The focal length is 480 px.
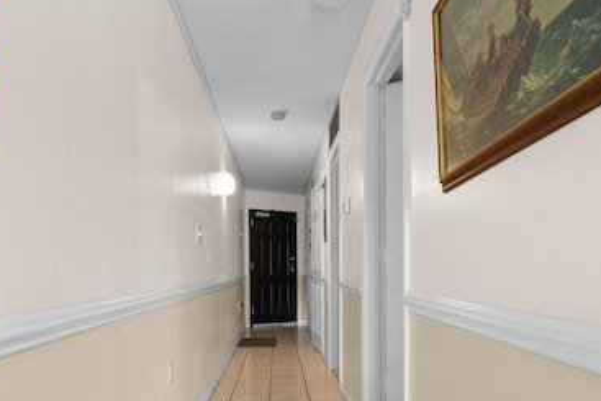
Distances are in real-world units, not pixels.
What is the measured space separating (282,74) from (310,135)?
5.48ft

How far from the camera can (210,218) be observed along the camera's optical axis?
12.7 ft

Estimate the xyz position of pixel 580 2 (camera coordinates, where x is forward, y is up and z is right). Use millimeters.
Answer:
(870, 323, 463)

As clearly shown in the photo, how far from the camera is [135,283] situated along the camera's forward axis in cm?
175

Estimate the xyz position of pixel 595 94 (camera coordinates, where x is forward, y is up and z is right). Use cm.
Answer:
(83, 17, 47)

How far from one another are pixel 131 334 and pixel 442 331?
1.10 metres

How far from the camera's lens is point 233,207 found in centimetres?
571

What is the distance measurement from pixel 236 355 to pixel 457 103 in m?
4.51

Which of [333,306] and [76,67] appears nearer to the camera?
[76,67]

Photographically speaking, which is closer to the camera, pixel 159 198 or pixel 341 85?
pixel 159 198

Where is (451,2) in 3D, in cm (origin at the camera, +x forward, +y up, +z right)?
(150, 57, 43)

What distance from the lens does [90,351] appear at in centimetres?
131

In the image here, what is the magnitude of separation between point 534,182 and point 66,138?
113cm

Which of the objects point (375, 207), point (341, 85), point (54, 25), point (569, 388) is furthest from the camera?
point (341, 85)

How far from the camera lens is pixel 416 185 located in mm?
1870

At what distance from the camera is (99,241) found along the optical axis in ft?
4.65

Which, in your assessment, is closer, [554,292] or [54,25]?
[554,292]

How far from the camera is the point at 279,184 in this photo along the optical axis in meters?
7.91

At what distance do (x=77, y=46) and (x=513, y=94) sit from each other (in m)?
1.14

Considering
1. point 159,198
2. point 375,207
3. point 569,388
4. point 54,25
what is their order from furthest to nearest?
point 375,207, point 159,198, point 54,25, point 569,388

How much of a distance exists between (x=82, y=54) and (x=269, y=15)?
1.60 meters

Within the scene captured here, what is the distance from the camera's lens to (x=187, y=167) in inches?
115

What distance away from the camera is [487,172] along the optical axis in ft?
4.21
